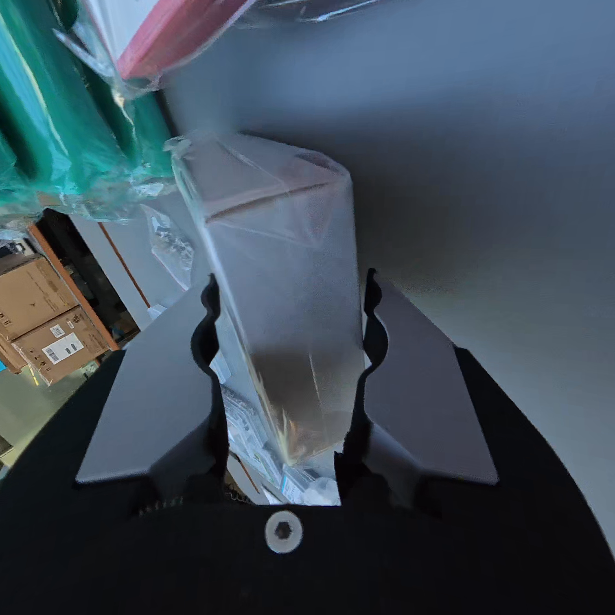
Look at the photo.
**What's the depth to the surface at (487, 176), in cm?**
About 11.6 cm

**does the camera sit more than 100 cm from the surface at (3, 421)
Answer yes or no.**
Yes

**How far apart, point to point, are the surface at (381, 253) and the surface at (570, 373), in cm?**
About 9.1 cm

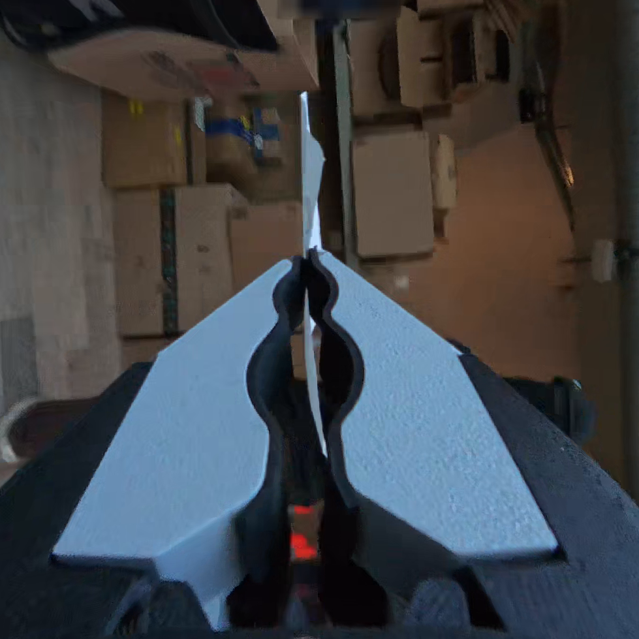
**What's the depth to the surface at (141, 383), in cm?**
About 9.1 cm

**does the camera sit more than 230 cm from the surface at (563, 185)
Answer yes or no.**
Yes

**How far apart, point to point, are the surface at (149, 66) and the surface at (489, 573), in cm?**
About 174.5 cm

